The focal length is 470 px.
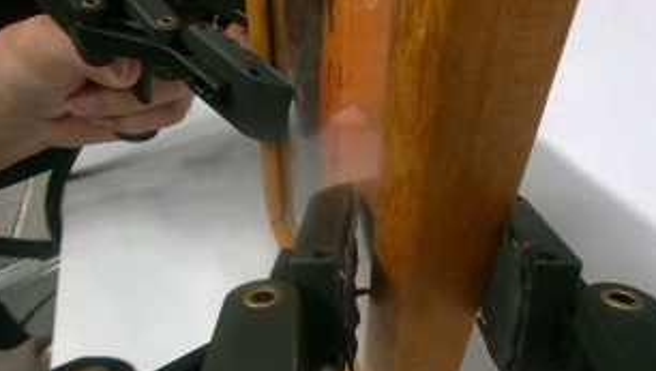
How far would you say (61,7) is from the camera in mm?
167

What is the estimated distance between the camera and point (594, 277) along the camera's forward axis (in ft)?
0.546

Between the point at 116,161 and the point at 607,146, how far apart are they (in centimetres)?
30.5

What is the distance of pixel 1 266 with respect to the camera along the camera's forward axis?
134.6cm

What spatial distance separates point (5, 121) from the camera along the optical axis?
246 mm

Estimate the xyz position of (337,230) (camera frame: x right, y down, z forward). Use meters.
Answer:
(0.002, 0.008, 0.080)

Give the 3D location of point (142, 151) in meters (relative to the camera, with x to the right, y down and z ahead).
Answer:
(-0.128, -0.024, 0.337)

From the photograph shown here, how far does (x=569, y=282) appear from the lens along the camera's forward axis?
0.068 meters

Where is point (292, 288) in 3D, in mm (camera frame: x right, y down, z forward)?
(-5, 15, 70)

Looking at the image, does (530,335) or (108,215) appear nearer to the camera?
(530,335)

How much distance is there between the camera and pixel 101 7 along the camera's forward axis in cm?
15.6

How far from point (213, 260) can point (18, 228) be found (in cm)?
153.6

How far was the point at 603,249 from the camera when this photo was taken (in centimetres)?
17.3

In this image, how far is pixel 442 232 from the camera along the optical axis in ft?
0.235

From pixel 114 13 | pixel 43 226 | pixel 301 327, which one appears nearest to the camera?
pixel 301 327

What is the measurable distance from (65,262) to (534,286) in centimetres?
27.1

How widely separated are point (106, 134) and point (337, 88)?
0.649 ft

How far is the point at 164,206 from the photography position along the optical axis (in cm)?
28.1

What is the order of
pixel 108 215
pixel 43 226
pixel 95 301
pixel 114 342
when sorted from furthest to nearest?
pixel 43 226
pixel 108 215
pixel 95 301
pixel 114 342

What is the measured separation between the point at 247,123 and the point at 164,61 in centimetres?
3.5

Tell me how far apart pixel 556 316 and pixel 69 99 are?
22.3 centimetres

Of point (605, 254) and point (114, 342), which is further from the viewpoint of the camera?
point (114, 342)

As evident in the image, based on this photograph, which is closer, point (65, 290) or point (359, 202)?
point (359, 202)
